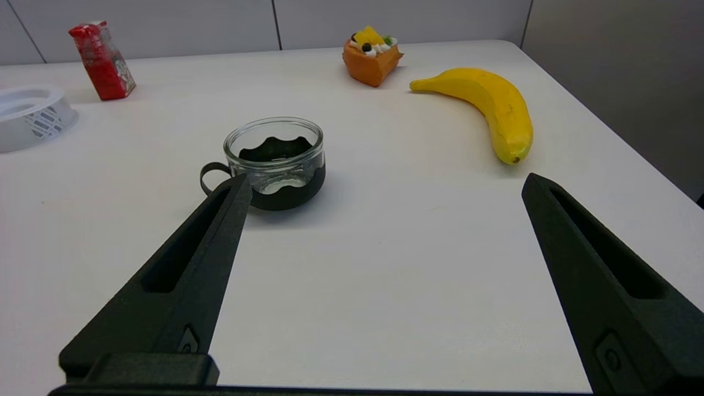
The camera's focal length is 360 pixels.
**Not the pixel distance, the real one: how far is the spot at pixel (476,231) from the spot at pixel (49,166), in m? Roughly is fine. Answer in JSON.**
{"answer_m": 0.48}

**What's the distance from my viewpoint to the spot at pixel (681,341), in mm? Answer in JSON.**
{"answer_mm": 69}

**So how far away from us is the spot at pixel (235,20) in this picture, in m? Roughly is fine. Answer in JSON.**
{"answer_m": 0.62}

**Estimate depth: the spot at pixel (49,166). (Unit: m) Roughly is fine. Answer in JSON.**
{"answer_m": 0.42}

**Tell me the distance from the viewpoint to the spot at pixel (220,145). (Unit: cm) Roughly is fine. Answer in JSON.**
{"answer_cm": 43}

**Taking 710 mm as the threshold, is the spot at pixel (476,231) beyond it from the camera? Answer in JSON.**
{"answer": false}

